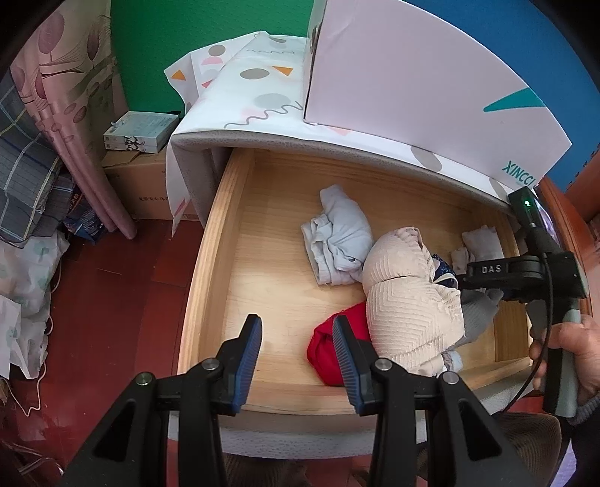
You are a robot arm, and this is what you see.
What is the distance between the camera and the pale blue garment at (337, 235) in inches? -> around 9.4 inches
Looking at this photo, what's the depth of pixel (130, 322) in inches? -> around 18.9 inches
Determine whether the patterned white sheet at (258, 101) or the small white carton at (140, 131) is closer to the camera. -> the patterned white sheet
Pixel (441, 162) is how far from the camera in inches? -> around 6.4 inches
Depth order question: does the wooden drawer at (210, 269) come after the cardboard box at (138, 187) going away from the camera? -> no
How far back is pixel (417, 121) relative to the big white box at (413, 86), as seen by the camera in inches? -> around 1.1 inches
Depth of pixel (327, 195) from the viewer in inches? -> around 10.3 inches
